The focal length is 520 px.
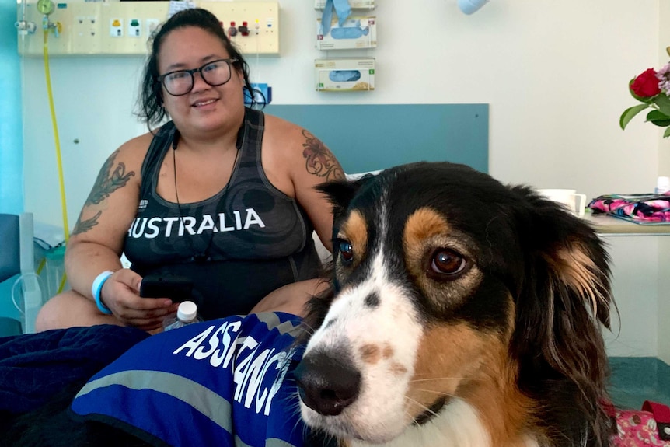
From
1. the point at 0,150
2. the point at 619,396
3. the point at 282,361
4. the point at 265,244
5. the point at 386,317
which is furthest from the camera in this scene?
the point at 0,150

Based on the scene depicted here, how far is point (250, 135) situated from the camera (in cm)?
189

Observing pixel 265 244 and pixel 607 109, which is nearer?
pixel 265 244

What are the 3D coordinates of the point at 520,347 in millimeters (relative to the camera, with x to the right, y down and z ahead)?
(348, 232, 978)

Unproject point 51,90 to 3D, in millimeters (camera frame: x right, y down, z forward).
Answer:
(-1681, -788, 3086)

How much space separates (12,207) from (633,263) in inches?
139

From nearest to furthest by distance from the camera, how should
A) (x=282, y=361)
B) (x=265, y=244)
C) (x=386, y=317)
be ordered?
(x=386, y=317) < (x=282, y=361) < (x=265, y=244)

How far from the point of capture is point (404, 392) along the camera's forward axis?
31.4 inches

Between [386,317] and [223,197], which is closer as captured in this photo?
[386,317]

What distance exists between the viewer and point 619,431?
123 cm

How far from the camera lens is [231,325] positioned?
1158 millimetres

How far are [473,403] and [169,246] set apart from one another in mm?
1159

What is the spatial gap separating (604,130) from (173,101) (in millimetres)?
2449

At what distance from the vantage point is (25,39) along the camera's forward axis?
2.99m

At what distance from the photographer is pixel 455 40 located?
301 cm

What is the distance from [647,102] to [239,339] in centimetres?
189

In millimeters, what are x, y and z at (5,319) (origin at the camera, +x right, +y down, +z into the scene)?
(-1374, 399, 2172)

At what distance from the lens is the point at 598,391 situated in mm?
999

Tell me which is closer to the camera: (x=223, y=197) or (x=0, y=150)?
(x=223, y=197)

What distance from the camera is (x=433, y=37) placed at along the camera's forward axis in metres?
3.02

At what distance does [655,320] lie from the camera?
299 centimetres

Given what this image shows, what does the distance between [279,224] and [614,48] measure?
2.38m

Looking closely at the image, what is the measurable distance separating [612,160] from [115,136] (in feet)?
9.74
